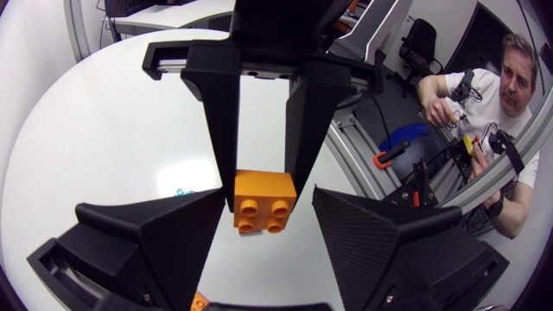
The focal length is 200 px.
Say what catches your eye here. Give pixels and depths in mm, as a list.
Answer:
- orange brick (263,200): 94 mm

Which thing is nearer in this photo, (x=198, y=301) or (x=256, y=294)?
(x=198, y=301)

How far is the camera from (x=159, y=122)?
1.099 feet

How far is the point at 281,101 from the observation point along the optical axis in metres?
0.428

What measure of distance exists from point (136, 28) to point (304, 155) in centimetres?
112.7

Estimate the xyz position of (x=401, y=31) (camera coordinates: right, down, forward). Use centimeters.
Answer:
(211.4, -172.2, 219.6)

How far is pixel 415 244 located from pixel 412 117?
2504mm

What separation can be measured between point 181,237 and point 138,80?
18.88 inches

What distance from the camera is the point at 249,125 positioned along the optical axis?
36.9 centimetres

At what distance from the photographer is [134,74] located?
0.411 m

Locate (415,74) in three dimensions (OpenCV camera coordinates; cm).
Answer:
(207.9, -92.8, 206.4)

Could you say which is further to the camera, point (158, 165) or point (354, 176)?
point (354, 176)

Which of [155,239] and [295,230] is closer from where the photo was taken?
[155,239]

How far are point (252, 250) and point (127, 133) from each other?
0.303 m

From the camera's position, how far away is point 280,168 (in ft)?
1.057

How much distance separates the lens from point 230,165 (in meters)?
0.099

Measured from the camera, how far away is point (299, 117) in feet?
0.344

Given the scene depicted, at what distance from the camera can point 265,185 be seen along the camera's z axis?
3.91 inches
